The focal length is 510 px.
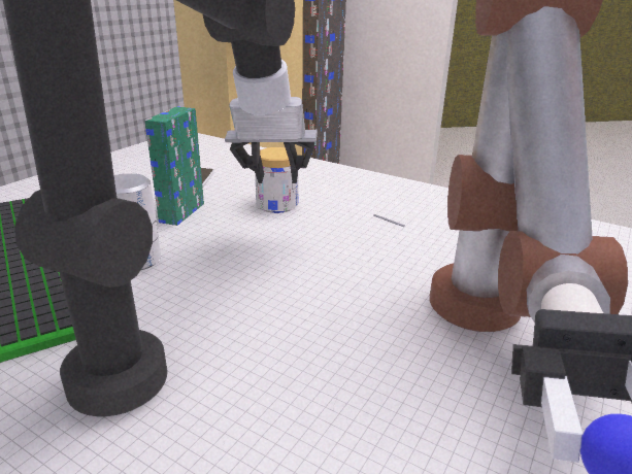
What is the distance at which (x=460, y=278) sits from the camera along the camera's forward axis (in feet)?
2.009

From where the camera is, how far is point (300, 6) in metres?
2.079

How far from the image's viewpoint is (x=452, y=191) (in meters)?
0.598

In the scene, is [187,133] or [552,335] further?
[187,133]

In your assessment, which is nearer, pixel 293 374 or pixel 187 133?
pixel 293 374

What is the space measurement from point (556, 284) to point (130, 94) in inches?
40.41

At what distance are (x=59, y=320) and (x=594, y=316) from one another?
21.12 inches

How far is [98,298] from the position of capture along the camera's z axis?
1.442 feet

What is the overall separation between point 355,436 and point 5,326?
15.88 inches

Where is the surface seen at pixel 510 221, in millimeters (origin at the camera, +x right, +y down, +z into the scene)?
(209, -17, 548)

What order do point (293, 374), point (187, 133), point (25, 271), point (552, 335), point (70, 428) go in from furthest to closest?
point (187, 133) > point (25, 271) > point (293, 374) > point (70, 428) > point (552, 335)

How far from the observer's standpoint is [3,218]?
809 mm

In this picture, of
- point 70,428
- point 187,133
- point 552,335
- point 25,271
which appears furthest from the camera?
point 187,133

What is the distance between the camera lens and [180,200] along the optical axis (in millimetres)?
834

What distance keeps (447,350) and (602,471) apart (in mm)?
306

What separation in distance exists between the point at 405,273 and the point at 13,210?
0.637 meters

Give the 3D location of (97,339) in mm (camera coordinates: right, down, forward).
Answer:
(-195, 92, 457)

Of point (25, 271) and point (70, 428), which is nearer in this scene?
point (70, 428)

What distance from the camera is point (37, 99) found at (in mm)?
366

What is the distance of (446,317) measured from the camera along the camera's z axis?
0.614 metres

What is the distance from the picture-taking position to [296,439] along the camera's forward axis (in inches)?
18.08

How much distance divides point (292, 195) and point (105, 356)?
0.474 metres

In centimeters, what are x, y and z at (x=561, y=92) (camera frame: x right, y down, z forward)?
(22.1, -13.1, 46.2)
